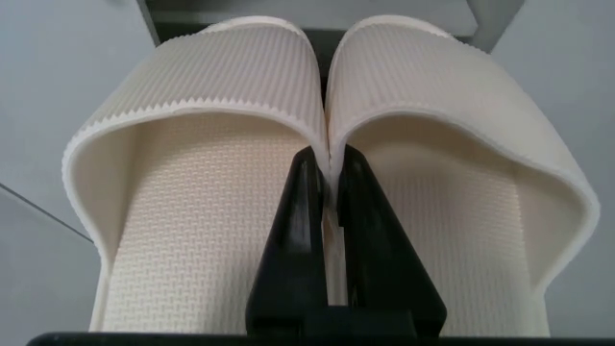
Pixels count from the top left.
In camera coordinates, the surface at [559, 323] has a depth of 72 cm.
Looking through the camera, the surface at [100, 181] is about 19 cm away.
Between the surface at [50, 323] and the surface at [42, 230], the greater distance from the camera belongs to the surface at [50, 323].
